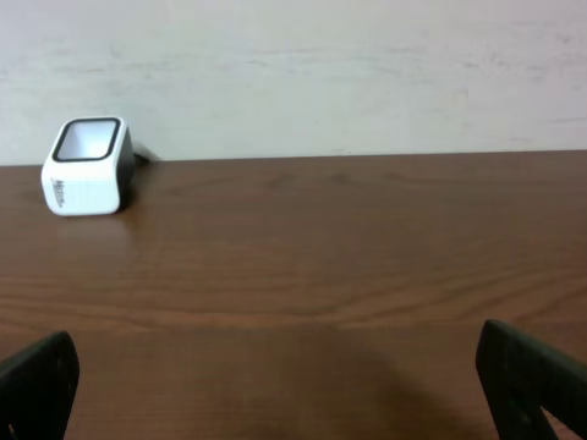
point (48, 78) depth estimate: 21 inches
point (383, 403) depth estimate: 10 inches
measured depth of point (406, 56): 22 inches
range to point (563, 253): 16 inches
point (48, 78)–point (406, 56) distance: 20 inches
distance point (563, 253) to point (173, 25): 21 inches
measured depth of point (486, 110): 23 inches
